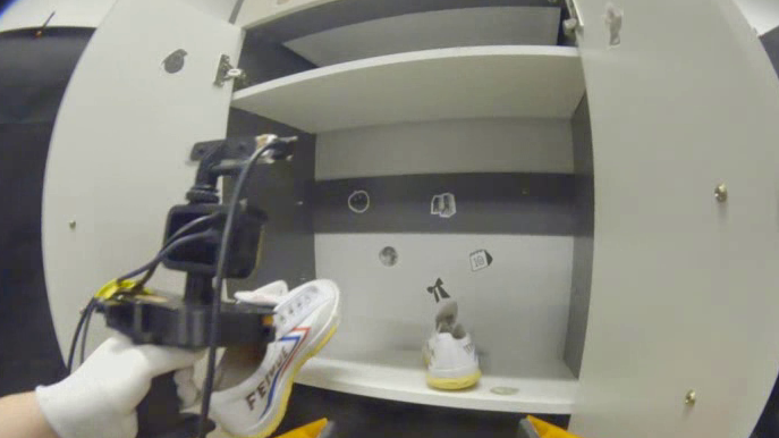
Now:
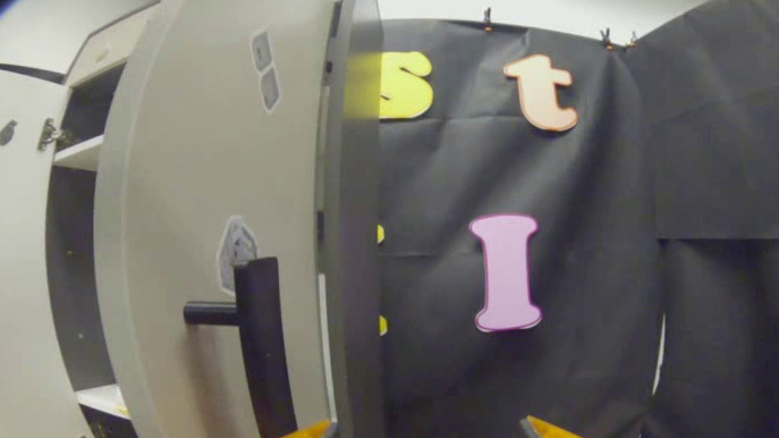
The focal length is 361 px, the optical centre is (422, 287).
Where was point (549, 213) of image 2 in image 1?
hidden
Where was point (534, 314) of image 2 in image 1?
hidden
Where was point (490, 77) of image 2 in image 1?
hidden
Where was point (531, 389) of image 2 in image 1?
hidden
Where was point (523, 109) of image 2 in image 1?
hidden
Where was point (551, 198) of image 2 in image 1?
hidden
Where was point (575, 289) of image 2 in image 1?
hidden
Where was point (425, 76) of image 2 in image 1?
hidden
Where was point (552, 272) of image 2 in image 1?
hidden
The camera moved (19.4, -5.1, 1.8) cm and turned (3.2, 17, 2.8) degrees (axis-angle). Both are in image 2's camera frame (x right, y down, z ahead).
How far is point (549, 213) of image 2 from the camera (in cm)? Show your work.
In image 1: hidden, so can't triangulate
Depth by eye ~ 87.1 cm
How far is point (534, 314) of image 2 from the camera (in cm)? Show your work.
In image 1: hidden, so can't triangulate
Depth by eye ~ 89.3 cm
